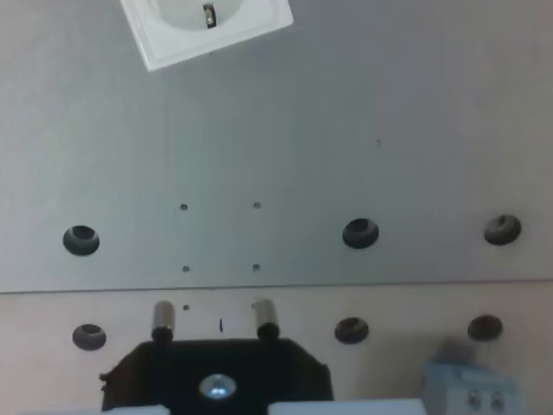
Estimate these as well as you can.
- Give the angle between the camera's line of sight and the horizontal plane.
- 60°
